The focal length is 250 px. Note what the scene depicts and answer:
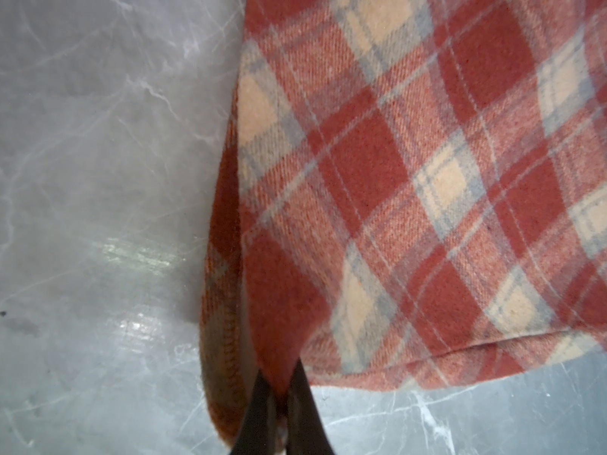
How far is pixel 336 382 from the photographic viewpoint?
14.2 cm

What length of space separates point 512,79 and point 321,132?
11.7cm

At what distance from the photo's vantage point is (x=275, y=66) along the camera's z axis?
0.389 feet

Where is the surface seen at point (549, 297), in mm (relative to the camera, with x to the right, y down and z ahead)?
(161, 43, 185)

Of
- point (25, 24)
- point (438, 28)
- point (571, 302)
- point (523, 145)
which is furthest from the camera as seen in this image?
point (571, 302)

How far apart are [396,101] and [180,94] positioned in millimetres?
106

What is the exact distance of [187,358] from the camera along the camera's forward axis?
0.399 ft

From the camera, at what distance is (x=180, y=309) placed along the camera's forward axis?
0.118 meters

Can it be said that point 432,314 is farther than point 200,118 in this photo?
Yes

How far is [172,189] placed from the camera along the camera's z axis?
0.367ft

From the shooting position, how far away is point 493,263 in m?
0.169

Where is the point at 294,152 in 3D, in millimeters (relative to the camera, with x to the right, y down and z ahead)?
(-5, -34, 124)

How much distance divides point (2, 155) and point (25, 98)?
2.3 cm

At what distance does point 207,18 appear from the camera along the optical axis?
0.109 metres

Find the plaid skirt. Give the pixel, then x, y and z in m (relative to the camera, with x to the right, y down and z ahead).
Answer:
(419, 176), at (0.062, -0.026, 0.145)

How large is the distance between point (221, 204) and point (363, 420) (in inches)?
5.72

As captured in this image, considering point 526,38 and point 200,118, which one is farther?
point 526,38

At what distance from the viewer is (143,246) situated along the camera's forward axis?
0.362 ft
